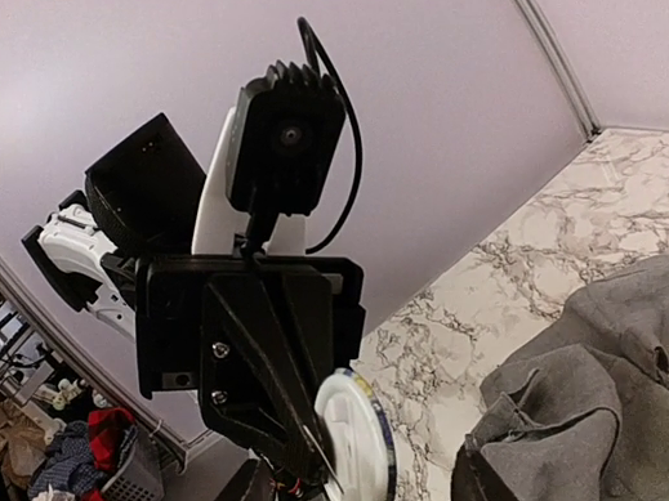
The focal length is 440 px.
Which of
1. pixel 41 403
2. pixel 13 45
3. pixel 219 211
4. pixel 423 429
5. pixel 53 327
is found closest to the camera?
pixel 219 211

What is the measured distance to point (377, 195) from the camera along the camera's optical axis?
28.81 inches

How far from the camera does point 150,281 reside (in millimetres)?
156

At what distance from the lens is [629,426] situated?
0.288 m

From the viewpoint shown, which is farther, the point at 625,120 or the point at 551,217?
the point at 625,120

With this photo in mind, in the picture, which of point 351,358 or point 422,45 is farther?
point 422,45

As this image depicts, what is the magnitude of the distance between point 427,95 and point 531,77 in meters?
0.229

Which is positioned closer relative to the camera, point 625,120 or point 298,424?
point 298,424

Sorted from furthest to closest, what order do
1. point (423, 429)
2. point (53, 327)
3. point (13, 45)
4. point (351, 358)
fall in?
1. point (53, 327)
2. point (13, 45)
3. point (423, 429)
4. point (351, 358)

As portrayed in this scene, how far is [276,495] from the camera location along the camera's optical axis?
0.498m

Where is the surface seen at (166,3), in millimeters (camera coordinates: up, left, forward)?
(385, 265, 589)

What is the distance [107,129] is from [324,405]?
0.654 meters

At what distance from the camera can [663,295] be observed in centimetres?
34.0

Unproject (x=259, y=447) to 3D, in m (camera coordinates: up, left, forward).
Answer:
(-0.068, 0.026, 0.141)

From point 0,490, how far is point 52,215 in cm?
342.2

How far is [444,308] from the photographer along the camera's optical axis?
0.630 m

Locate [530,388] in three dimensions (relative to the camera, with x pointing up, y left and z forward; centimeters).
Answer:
(-12.3, -17.4, 35.7)

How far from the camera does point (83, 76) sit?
1.931 feet

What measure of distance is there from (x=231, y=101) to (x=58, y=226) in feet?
1.135

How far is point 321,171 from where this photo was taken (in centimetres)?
16.4

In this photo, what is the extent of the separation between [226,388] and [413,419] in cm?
38.0

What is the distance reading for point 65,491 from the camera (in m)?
0.605

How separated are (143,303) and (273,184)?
7.0cm
